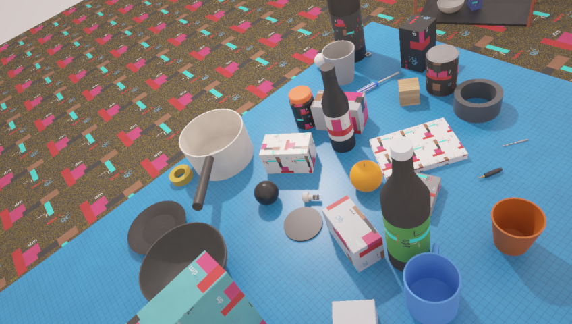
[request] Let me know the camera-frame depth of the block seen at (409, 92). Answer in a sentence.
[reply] The estimated depth of the block seen at (409, 92) from the camera is 38.8 in.
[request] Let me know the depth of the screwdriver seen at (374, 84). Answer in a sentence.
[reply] The estimated depth of the screwdriver seen at (374, 84) from the camera is 42.8 in.
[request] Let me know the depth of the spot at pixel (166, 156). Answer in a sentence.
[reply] The estimated depth of the spot at pixel (166, 156) from the camera is 87.8 in.
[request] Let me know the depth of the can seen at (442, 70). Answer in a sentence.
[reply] The estimated depth of the can seen at (442, 70) from the camera is 37.2 in.
